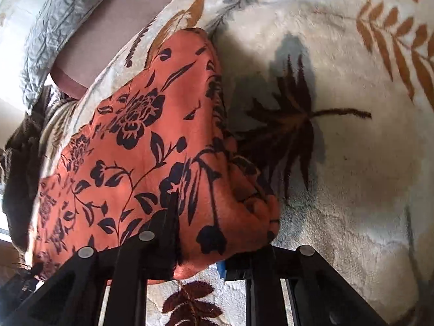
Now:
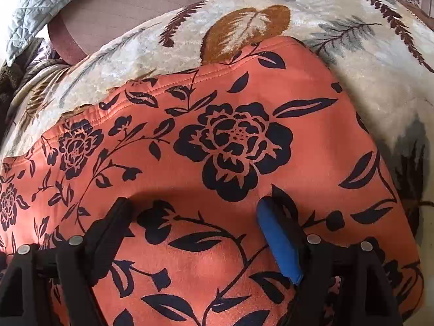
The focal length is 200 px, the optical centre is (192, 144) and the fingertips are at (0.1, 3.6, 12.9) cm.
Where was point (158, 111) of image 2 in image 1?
[112, 114]
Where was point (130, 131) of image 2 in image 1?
[99, 131]
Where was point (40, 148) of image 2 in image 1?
[61, 163]
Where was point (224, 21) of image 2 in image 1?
[162, 31]
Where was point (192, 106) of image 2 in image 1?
[127, 104]
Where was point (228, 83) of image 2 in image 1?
[145, 82]
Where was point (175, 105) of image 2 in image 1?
[120, 107]
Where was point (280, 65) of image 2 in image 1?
[169, 55]
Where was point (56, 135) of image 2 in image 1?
[69, 150]
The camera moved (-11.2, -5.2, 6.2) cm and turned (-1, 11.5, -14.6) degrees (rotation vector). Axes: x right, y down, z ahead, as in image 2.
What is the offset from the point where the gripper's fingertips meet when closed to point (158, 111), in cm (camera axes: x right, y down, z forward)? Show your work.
In image 1: (112, 114)
Lens distortion: too large to triangulate
Depth ≈ 16.4 cm
Right of the camera = (x − centre x) × depth ÷ focal length = (158 − 192) × 16.4 ÷ 200 = -2.8 cm
Down from the camera = (y − centre y) × depth ÷ focal length = (111 − 144) × 16.4 ÷ 200 = -2.7 cm
Offset = (right, down, depth) − fingertips = (-2.8, -2.7, 16.4) − (0.1, 3.6, 12.9) = (-2.9, -6.3, 3.5) cm
Between the fingers? no
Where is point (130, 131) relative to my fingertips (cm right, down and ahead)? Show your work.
In image 1: (99, 131)
Lens distortion: too large to triangulate
Depth ≈ 16.2 cm
Right of the camera ≈ -5.2 cm
Down from the camera ≈ -1.1 cm
Offset = (right, down, depth) − fingertips = (-5.2, -1.1, 16.2) − (0.1, 3.6, 12.9) = (-5.3, -4.7, 3.3) cm
Between the fingers? no
